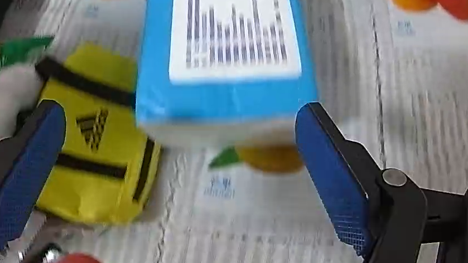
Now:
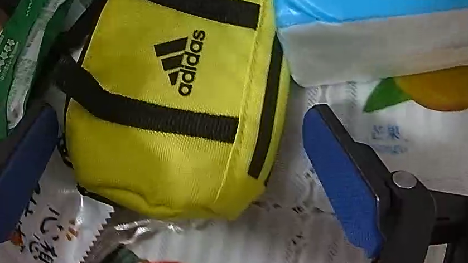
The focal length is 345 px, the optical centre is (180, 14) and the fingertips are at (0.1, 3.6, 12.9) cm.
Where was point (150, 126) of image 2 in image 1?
[71, 167]
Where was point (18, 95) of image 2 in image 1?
out of view
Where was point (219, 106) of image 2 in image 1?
[114, 158]
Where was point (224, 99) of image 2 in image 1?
[117, 154]
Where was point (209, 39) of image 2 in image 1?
[110, 115]
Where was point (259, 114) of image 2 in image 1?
[138, 165]
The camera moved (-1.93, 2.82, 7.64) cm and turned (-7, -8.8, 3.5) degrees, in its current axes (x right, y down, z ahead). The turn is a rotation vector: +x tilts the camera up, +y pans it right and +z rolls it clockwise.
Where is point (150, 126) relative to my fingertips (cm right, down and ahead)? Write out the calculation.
Same point in image 1: (71, 167)
Lens distortion: too large to triangulate
Estimated depth ≈ 10.9 cm
Right of the camera ≈ -1.0 cm
Down from the camera ≈ 3.7 cm
From the fingertips = (right, down, depth) − fingertips = (-1.0, 3.7, 10.9) − (0.1, 3.6, 12.9) = (-1.1, 0.1, -2.0) cm
Between the fingers? yes
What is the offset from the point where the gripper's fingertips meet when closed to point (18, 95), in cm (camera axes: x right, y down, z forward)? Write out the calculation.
Same point in image 1: out of view, so can't triangulate
Estimated depth ≈ 11.8 cm
Right of the camera ≈ -6.2 cm
Down from the camera ≈ 3.1 cm
From the fingertips = (right, down, depth) − fingertips = (-6.2, 3.1, 11.8) − (0.1, 3.6, 12.9) = (-6.3, -0.5, -1.1) cm
Between the fingers? no
